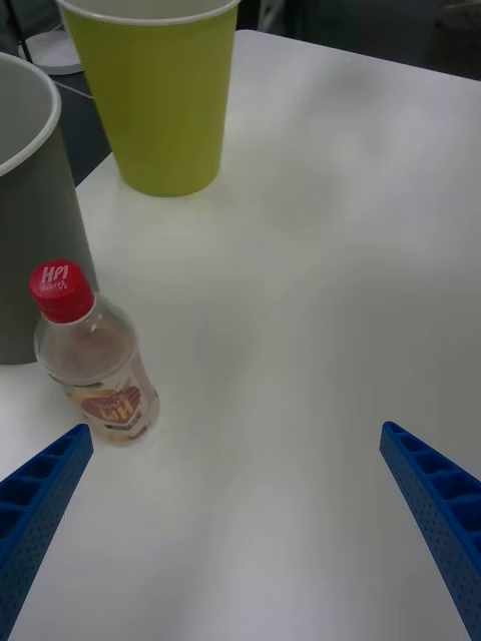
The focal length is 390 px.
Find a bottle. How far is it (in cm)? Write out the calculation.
Position in the image: (95, 372)
Endpoints: (55, 381), (128, 320)
Size in pixels = sqrt((128 - 55)**2 + (381 - 320)**2) = 95 px
Physical size ~ 6.2 cm
Distance from the camera = focal length * physical size / size in pixels = 390 * 6.2 / 95 = 25.5 cm
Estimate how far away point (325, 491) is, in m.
0.360
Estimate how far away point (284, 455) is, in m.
0.377
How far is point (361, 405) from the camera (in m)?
0.409
